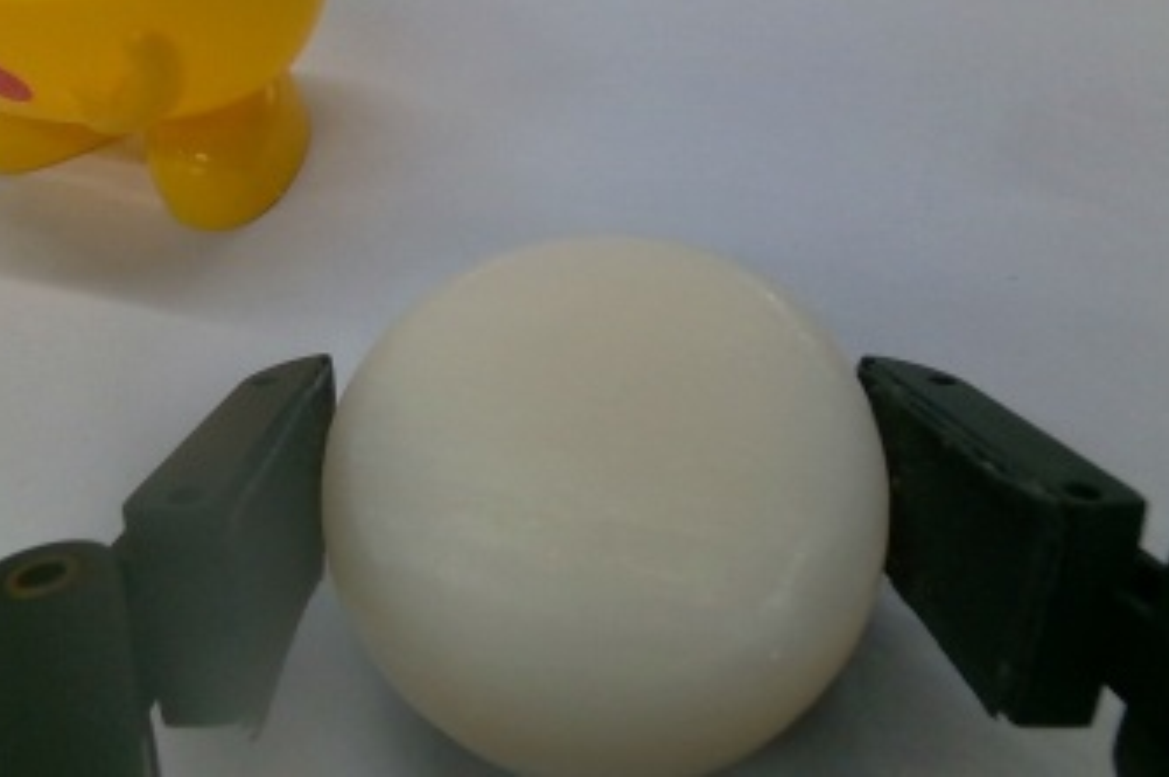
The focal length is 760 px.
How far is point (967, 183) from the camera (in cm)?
15.3
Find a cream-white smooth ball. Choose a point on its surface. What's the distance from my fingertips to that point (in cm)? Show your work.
Where the fingertips would meet: at (587, 400), depth ≈ 11.2 cm
Cream-white smooth ball: at (607, 498), depth ≈ 7.0 cm
Ahead = object depth − fingertip depth = 7.0 − 11.2 = -4.2 cm
Right of the fingertips ≈ -0.1 cm
Down from the fingertips ≈ 0.7 cm
Distance = √(ahead² + right² + down²) = √((-4.2)² + (-0.1)² + 0.7²) = 4.3 cm
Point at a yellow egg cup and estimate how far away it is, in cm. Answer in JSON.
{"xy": [92, 40], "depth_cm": 12.1}
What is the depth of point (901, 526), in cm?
8.3
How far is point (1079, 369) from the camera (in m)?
0.126
